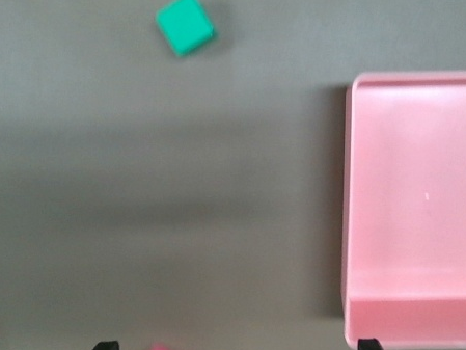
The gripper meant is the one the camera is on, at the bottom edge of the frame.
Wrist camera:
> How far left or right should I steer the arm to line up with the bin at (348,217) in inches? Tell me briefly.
For the bin at (348,217): 4.3 in right.
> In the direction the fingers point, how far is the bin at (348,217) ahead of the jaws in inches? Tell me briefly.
12.1 in forward.
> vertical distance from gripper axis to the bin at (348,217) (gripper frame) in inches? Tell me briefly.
Nudge it 0.1 in up.
